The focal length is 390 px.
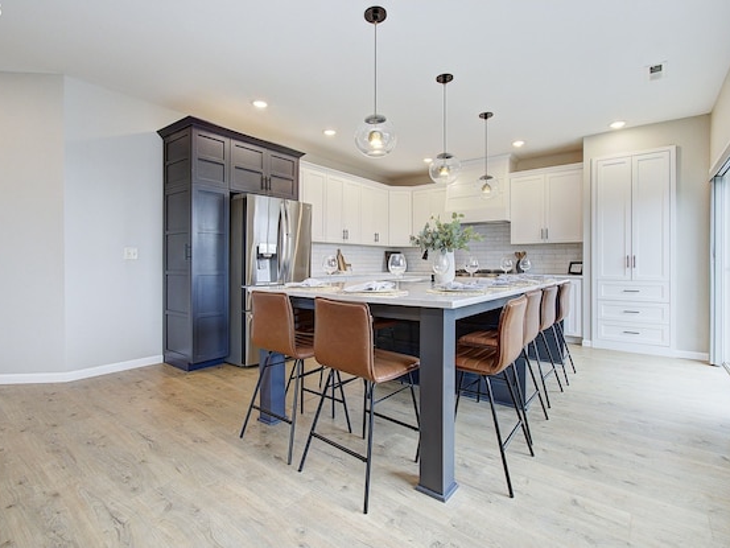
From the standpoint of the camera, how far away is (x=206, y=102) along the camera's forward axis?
390 centimetres

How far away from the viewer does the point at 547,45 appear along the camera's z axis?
9.52ft

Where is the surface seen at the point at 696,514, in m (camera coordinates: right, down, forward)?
(1.39, 1.01, 1.62)

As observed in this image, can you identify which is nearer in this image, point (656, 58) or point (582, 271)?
point (656, 58)

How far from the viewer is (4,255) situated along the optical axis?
131 inches

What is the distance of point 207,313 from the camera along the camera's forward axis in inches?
152

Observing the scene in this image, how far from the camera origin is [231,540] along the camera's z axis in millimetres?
1466

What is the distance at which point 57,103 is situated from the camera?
11.1 ft

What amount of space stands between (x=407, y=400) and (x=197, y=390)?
174 centimetres

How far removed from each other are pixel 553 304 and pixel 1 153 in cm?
481

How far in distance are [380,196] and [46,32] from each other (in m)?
4.57

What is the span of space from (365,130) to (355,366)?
68.8 inches

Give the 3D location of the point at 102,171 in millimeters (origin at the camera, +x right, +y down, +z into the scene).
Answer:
(-2495, -979, 3646)

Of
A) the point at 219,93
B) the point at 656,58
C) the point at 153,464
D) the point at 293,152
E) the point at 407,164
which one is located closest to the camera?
the point at 153,464

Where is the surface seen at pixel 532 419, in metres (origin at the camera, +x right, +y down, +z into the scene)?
(1.14, 0.99, 2.62)

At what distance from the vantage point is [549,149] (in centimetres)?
550

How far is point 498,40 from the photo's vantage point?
2.83 m

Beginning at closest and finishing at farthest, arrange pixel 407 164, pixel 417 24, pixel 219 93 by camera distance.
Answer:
pixel 417 24, pixel 219 93, pixel 407 164

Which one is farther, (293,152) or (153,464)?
(293,152)

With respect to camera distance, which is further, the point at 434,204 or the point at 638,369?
the point at 434,204

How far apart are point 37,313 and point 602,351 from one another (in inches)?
232

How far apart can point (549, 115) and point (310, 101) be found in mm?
2620

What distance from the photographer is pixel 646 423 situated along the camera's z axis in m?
2.55
